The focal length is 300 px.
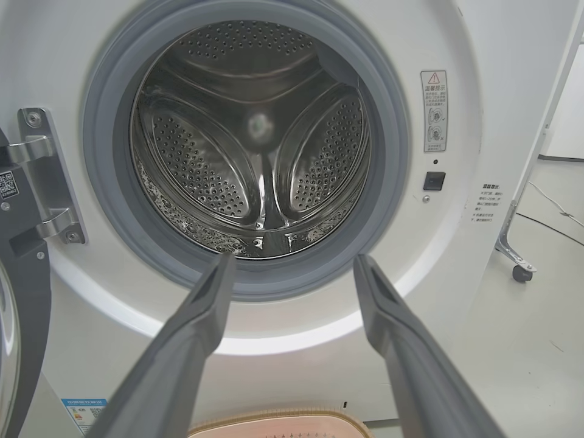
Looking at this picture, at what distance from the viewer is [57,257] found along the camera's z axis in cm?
30.2

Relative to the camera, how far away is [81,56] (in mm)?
233

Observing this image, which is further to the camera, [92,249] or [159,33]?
[92,249]

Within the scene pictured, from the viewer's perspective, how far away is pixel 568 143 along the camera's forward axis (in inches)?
92.56

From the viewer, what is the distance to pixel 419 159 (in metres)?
0.300

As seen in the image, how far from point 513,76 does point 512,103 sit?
24 mm

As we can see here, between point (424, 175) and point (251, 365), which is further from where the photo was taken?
point (251, 365)

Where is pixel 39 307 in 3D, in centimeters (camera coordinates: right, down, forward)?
(-22.0, 7.7, 25.4)

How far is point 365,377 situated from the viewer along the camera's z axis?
416mm

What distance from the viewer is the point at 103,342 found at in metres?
0.341

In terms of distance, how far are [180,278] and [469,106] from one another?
0.346 meters

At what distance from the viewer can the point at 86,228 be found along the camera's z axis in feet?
0.984

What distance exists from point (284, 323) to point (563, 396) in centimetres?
63.3

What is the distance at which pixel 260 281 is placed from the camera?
0.358 m

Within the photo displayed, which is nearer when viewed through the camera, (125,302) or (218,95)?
(125,302)

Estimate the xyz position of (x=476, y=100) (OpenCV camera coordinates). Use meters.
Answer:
(0.170, -0.109, 0.265)

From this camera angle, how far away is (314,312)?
37.8 centimetres

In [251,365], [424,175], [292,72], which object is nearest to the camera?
[424,175]

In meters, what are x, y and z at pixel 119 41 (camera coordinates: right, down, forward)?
(-0.137, -0.141, 0.230)

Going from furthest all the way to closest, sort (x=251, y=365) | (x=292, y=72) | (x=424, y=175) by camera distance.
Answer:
1. (x=292, y=72)
2. (x=251, y=365)
3. (x=424, y=175)

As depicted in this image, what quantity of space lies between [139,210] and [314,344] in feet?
0.857

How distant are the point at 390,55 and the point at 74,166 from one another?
304 millimetres

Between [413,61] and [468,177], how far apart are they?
0.425 feet
